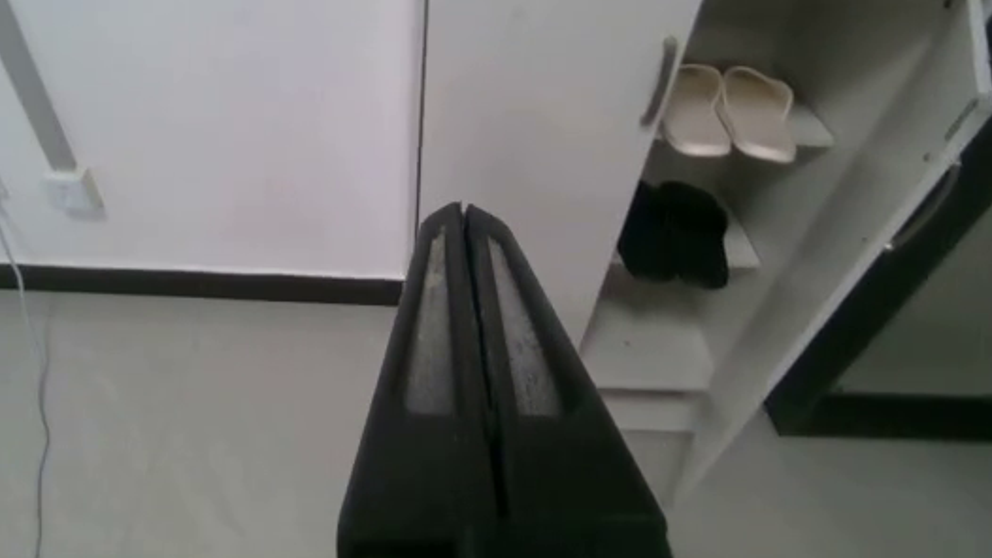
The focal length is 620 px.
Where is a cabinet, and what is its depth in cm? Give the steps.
Pixel: (545, 114)
Endpoints: (419, 199), (917, 203)
Apparent span = √((917 - 419)² + (203 - 199)²) = 498 px
Real span ≈ 47.9 cm
Depth = focal length · real span / apparent span = 620 · 47.9 / 498 = 59.6 cm
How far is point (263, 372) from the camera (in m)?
1.077
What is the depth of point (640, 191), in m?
0.893
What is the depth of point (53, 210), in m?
1.044
